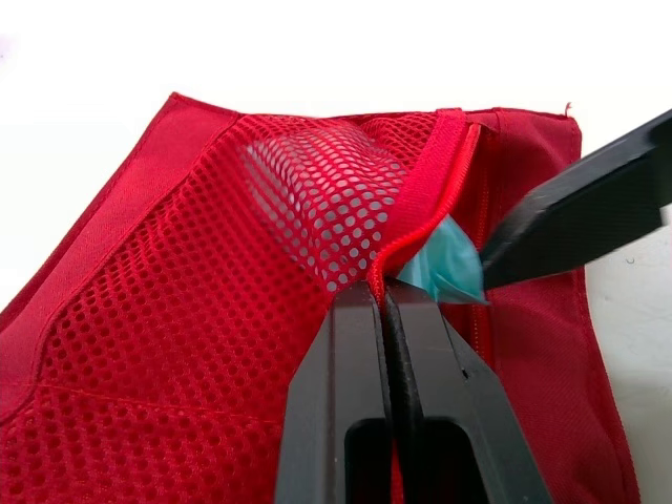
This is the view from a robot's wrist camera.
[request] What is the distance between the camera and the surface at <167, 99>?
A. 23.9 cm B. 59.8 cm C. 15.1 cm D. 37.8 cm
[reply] A
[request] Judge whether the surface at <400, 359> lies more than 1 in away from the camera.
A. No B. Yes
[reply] B
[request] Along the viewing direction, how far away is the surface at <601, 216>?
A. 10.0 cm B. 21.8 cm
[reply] A
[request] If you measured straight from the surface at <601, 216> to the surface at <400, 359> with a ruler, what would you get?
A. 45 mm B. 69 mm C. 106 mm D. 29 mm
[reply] B
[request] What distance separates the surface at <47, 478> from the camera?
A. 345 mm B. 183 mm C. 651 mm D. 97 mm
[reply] D
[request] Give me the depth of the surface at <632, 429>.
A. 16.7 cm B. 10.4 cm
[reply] B
